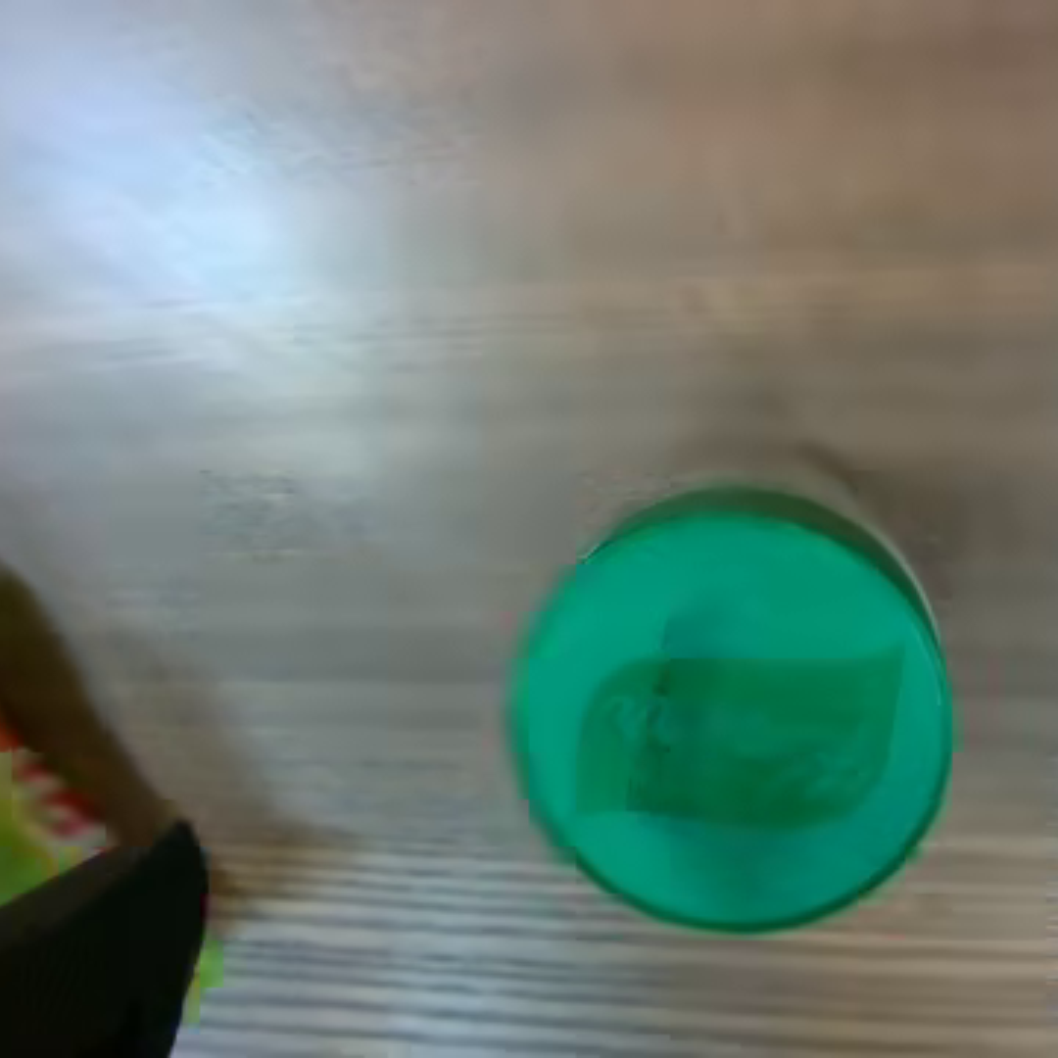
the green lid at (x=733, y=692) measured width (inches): 2.5
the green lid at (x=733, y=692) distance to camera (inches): 5.3
